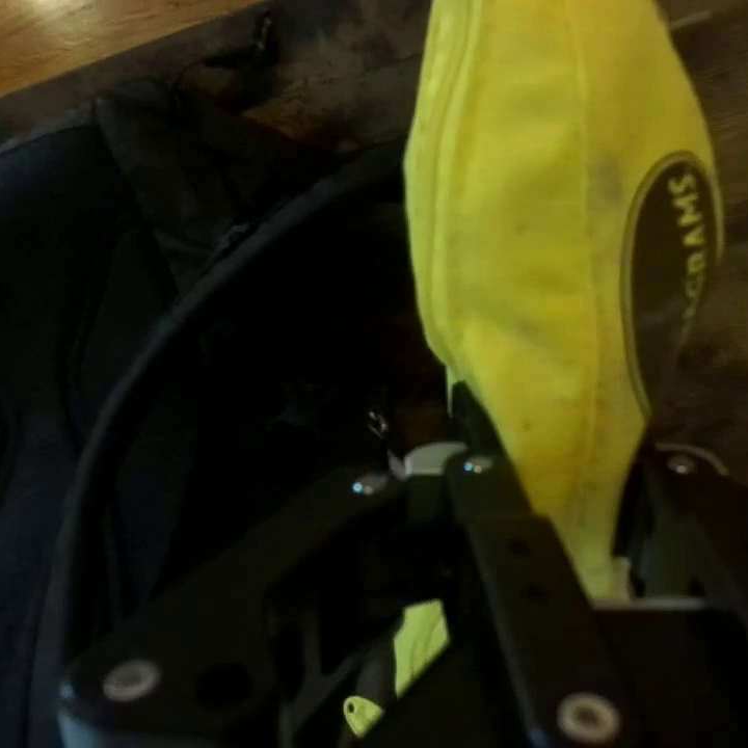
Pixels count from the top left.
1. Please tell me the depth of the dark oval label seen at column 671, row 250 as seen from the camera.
128 millimeters
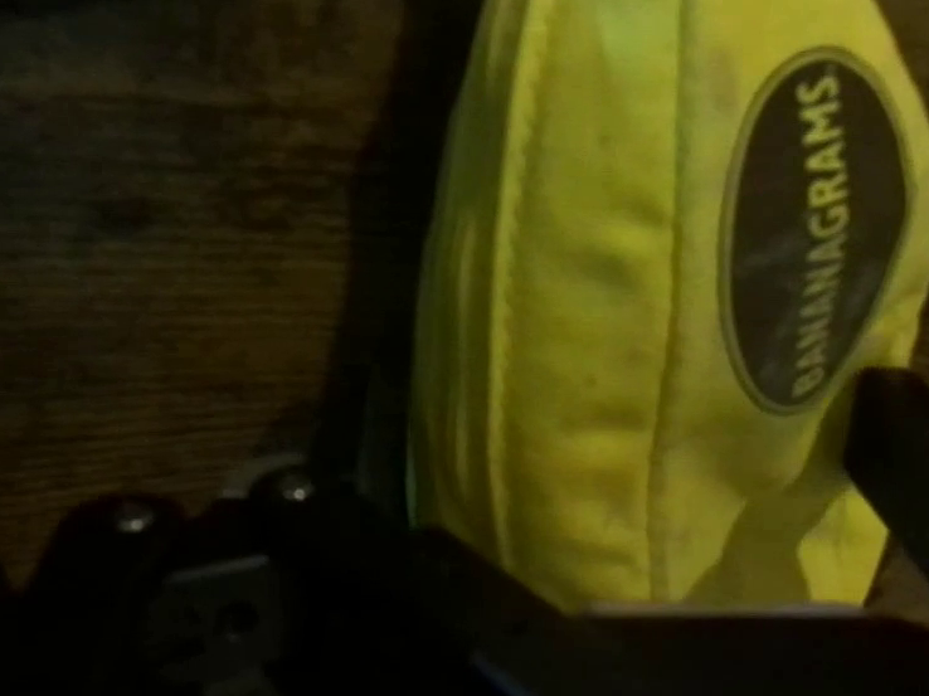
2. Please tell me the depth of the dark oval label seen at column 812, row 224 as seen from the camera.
125 millimeters
